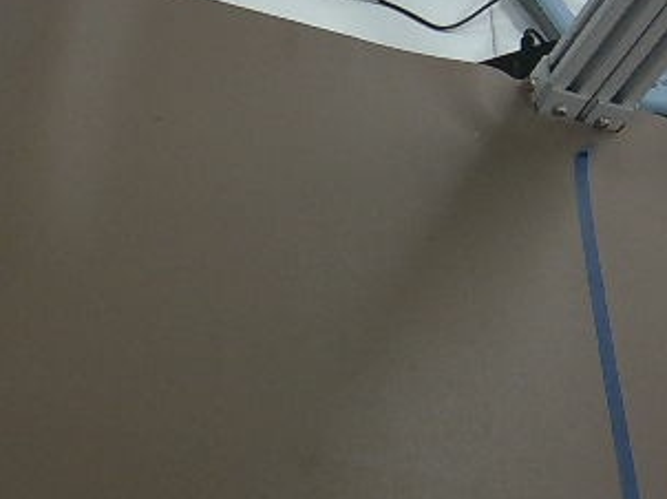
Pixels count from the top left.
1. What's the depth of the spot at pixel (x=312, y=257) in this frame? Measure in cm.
Around 56.8 cm.
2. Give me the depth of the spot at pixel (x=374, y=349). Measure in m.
Somewhere near 0.547 m.
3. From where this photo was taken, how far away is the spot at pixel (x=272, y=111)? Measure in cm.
62.1 cm from the camera.
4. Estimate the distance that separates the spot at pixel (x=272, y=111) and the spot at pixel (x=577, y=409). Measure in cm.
About 24.5 cm.
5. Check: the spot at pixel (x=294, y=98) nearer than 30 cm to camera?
no
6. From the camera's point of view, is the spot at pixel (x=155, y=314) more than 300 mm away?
yes
